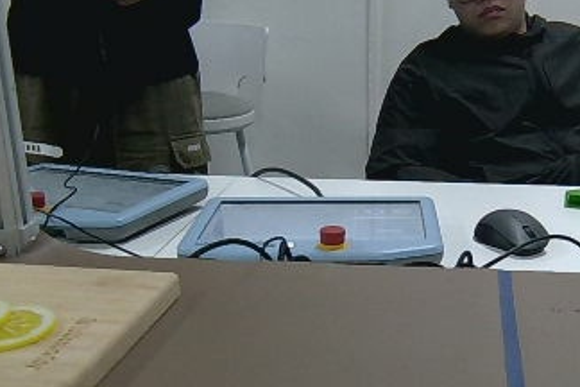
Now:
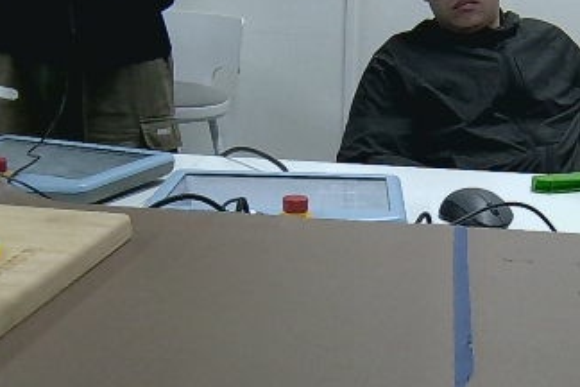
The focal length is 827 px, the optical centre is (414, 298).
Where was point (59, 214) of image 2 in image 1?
[109, 275]
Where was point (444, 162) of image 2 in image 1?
[474, 173]
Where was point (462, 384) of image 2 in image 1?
out of view
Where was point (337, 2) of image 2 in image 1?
[360, 7]
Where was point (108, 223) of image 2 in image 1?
[156, 284]
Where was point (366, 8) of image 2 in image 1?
[389, 10]
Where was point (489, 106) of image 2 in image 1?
[518, 115]
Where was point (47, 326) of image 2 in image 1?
out of view
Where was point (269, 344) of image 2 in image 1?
out of view
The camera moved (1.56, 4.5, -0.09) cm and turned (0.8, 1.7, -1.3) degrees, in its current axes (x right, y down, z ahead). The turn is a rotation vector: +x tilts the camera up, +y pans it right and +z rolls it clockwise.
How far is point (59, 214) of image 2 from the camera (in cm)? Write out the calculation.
Match in image 1: (109, 275)
Lens distortion: small
With the camera's turn undone = (109, 275) rotated by (-0.8, -1.7, 1.3) degrees = (81, 279)
Disparity in y = 279 - 214 = 65 px
Pixels from centre = 279 - 298 = -19 px
Depth = (focal length * move down - pixels from centre * move ahead) / disparity = (827 * 4.5 - (-19) * (-0.09)) / 65 = (3721.5 - 1.71) / 65 = 3719.79 / 65 = 57.2 cm
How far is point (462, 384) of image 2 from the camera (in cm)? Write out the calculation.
Match in image 1: out of view, so can't triangulate
Depth by eye: about 40.3 cm
